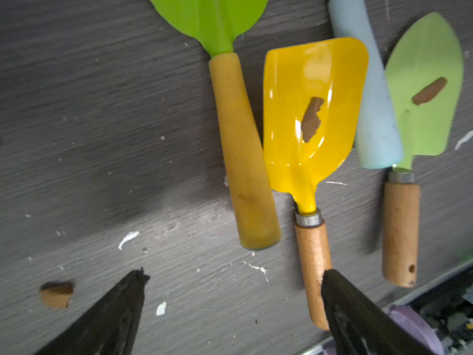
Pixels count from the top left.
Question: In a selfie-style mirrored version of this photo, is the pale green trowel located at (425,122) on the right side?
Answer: No.

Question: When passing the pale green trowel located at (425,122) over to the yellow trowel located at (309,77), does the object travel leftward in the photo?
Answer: Yes.

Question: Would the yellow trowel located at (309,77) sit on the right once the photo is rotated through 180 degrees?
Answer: No.

